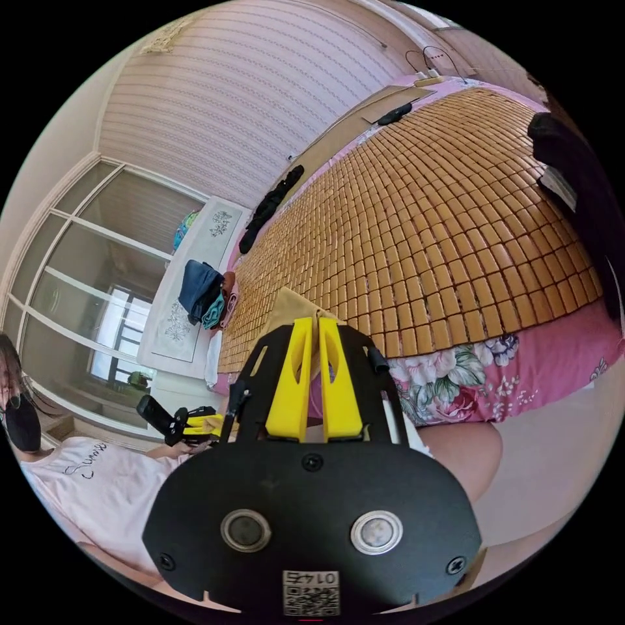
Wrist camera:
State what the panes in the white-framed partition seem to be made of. Glass
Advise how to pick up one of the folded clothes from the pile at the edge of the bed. Pinch the top item gently by its folded edge and lift it slowly so the rest of the pile stays in place.
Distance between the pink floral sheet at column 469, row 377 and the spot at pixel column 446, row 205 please 0.261 m
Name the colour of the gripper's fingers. Bright yellow
